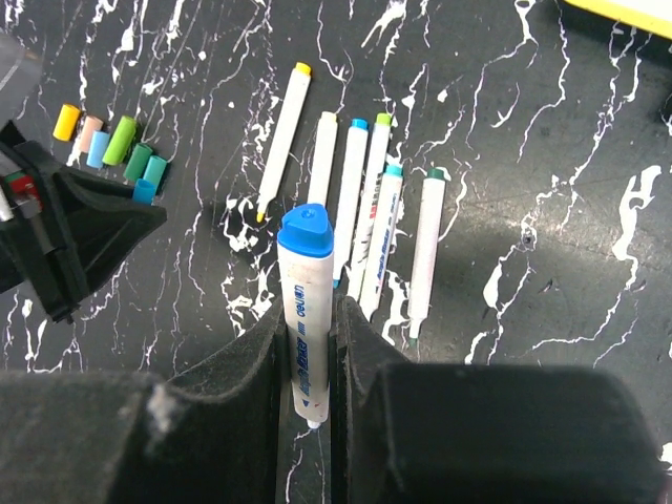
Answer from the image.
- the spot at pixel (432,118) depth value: 0.257 m
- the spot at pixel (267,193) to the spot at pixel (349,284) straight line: 0.086 m
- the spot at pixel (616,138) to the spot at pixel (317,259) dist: 0.214 m
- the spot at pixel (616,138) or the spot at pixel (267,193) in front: The spot at pixel (616,138)
